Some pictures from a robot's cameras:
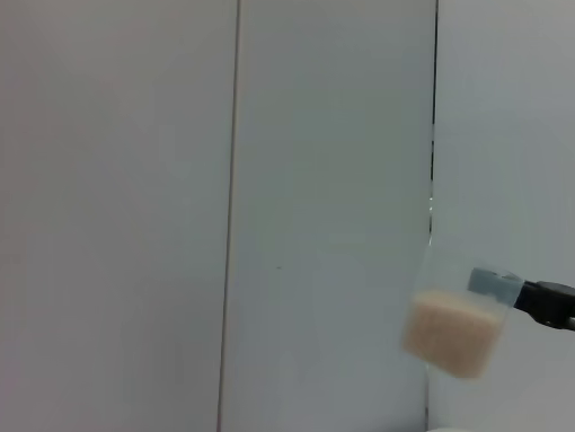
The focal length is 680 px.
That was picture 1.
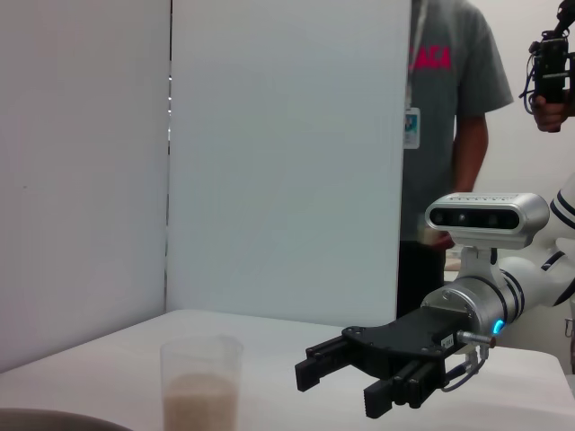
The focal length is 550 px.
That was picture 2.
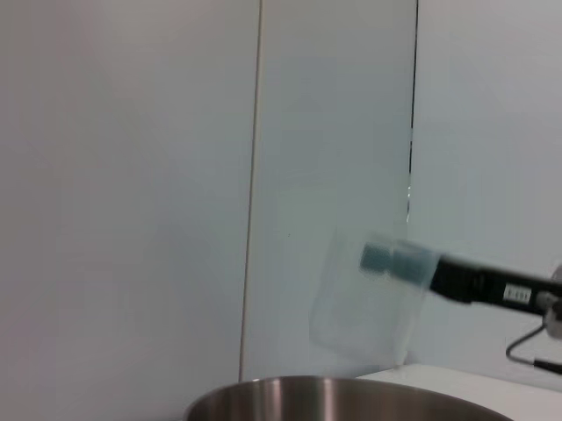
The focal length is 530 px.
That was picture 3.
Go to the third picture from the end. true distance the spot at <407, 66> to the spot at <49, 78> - 52 cm.
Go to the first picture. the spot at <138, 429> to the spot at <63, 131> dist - 25 cm.
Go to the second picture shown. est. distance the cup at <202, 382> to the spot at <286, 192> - 49 cm.
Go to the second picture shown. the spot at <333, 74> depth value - 83 cm.
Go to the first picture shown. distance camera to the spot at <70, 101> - 53 cm.
